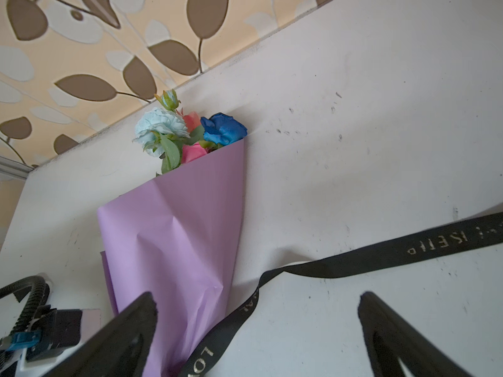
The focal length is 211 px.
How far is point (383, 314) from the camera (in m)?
0.078
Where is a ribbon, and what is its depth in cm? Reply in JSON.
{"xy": [406, 255], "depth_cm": 21.2}
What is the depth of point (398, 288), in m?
0.206
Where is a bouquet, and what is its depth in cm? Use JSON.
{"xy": [177, 228], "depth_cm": 22.8}
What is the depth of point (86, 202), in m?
0.470
